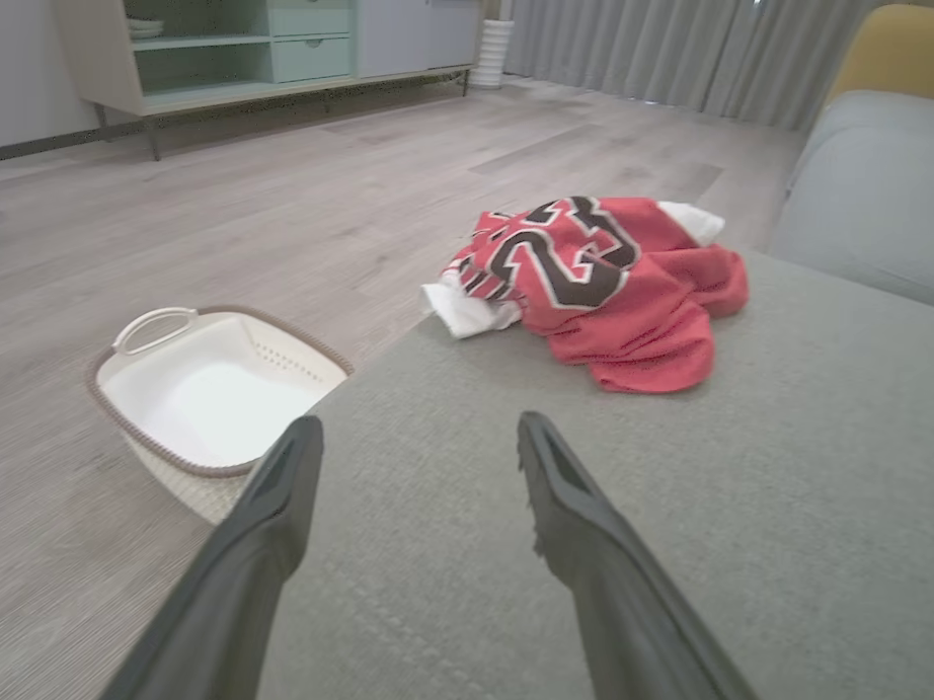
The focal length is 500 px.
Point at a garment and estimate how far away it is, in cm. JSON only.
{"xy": [601, 278], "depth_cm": 26.0}
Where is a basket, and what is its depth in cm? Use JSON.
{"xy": [215, 391], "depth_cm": 66.3}
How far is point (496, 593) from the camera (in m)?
0.19
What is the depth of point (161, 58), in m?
1.66
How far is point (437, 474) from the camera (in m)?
0.23
